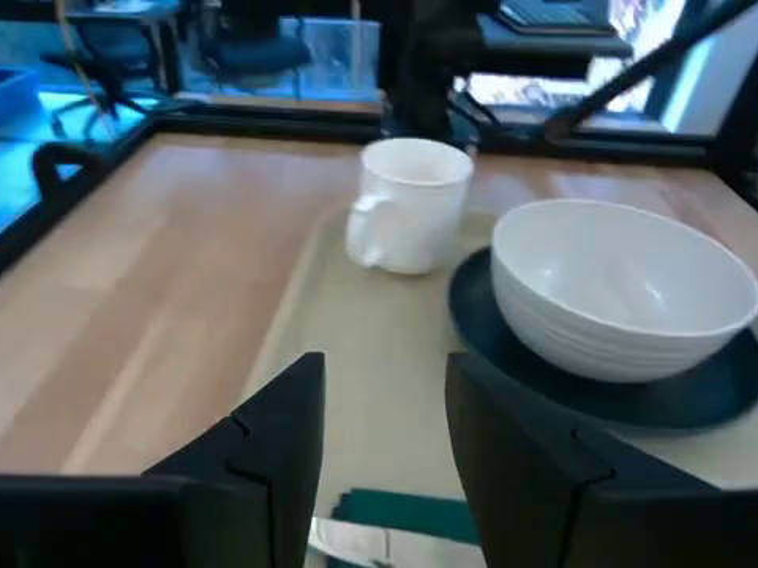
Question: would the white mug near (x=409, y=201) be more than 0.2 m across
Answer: no

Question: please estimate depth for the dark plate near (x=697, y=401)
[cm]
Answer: 30.3 cm

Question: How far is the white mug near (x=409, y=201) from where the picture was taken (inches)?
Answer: 15.0 in

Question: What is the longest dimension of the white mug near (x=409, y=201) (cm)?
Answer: 11.6 cm

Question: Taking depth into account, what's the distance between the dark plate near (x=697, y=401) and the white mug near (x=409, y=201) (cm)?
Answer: 22.1 cm

